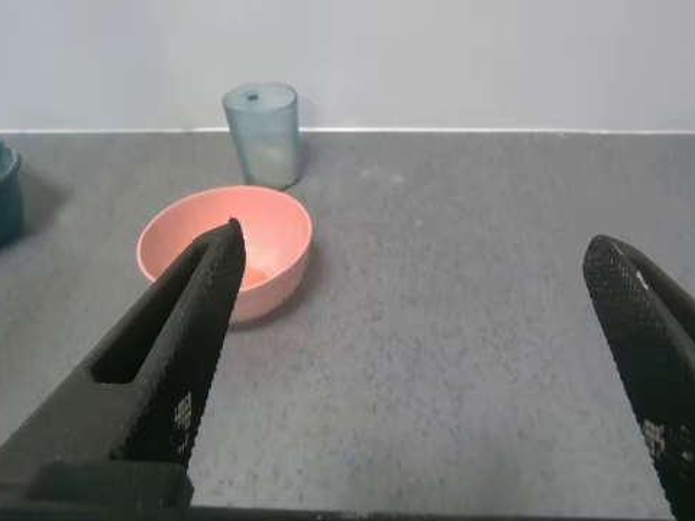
How far does the spot at pixel (126, 392) lie from the point of view of this shot, in centimetres? Round it. 7 centimetres
How far does the spot at pixel (377, 429) lie from the point of view of this shot, in centimetres? Round it. 35 centimetres
How far does the spot at pixel (233, 71) lie from the point of view of this shot, in centimetres? Round it. 67 centimetres
How far does the spot at pixel (367, 345) lie from the point of view of this shot, in centimetres? Round it. 41 centimetres
